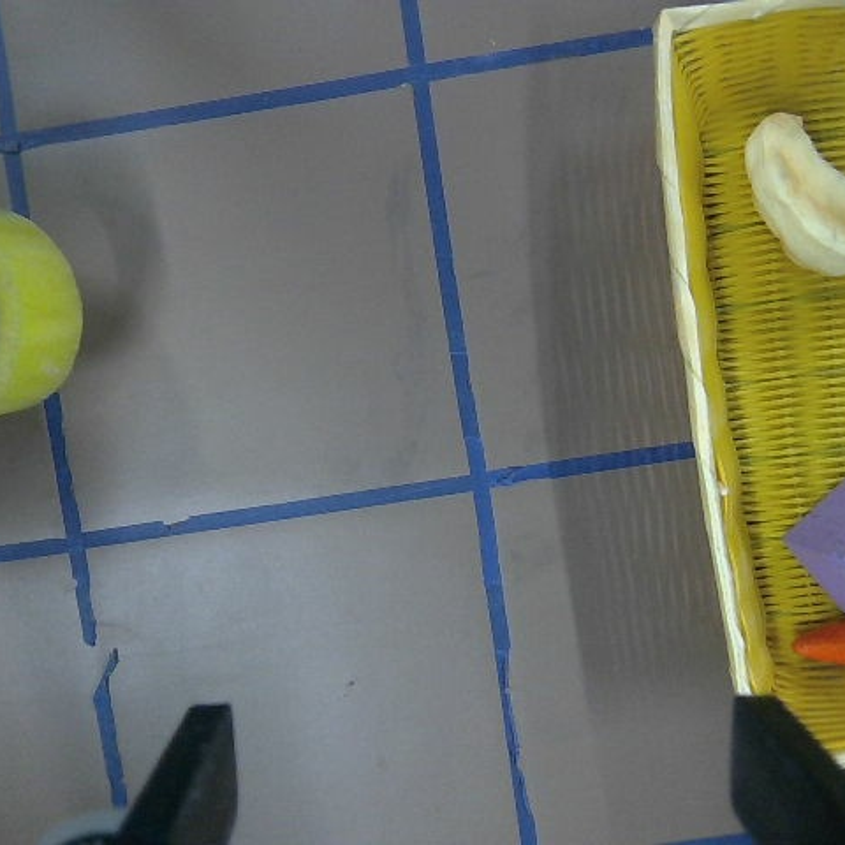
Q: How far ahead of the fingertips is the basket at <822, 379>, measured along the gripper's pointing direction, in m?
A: 0.313 meters
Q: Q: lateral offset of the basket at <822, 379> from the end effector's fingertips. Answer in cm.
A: Right: 21.6 centimeters
